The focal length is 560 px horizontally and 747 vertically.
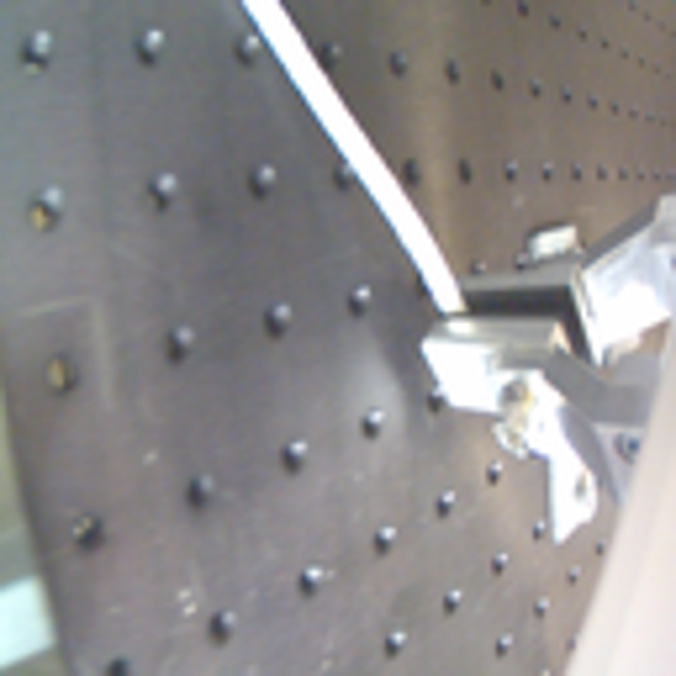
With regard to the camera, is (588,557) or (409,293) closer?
(409,293)

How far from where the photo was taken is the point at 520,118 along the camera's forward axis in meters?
0.18

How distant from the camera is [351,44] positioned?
140mm

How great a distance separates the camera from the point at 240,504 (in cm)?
12.0

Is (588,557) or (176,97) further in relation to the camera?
(588,557)

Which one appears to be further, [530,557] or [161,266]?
[530,557]

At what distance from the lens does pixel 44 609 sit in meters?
0.09

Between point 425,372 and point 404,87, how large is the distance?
0.06 m

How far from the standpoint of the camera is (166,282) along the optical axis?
0.11 meters

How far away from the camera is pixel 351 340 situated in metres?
0.14

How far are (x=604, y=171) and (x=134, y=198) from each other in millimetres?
201

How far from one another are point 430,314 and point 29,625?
0.12 meters

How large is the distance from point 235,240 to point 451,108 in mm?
80

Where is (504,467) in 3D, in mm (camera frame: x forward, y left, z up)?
(176, -55, -31)

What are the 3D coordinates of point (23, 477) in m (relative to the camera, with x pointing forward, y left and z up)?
(0.093, 0.058, -0.019)

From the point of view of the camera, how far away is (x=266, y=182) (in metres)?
0.12

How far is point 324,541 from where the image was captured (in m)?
0.13

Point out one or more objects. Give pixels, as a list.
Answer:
- cable [356, 166]
